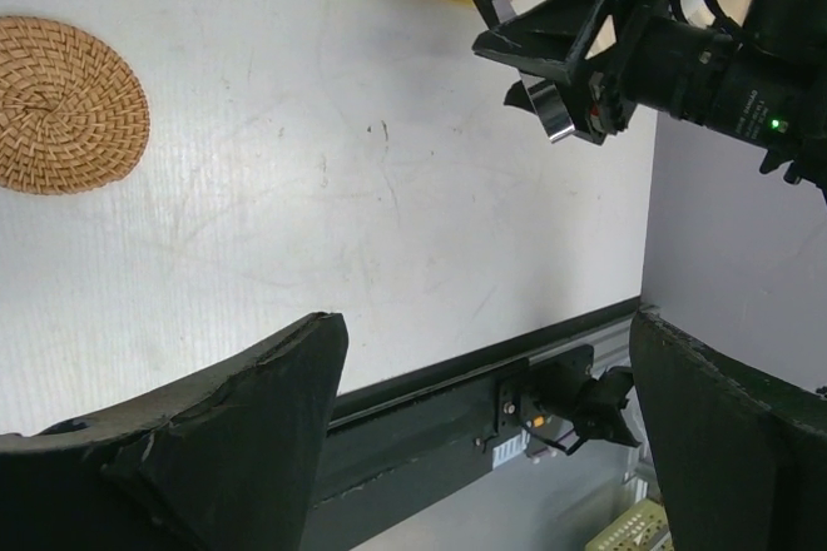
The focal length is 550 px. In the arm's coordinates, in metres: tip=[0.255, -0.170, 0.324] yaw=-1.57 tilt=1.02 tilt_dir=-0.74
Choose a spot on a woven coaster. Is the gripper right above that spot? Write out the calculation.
Woven coaster: at (49, 100)
Where the gripper would land: (140, 223)
Offset right in the image ≈ -0.040 m
Offset up in the image ≈ 0.075 m
Image right, in the arm's axes = (cos(yaw), sin(yaw)) = (cos(-1.57), sin(-1.57)) = (0.001, -1.000)
Image up, in the arm's axes = (-sin(yaw), cos(yaw)) = (1.000, 0.001)
Move = offset right · image right + offset up · image up = -0.040 · (0.001, -1.000) + 0.075 · (1.000, 0.001) = (0.075, 0.040) m
New position = tip + move = (0.255, -0.170) + (0.075, 0.040) = (0.330, -0.130) m
Distance to move = √(0.075² + 0.040²) = 0.085 m
Lined up (within 0.02 m)? 0.085 ≥ 0.02, so no
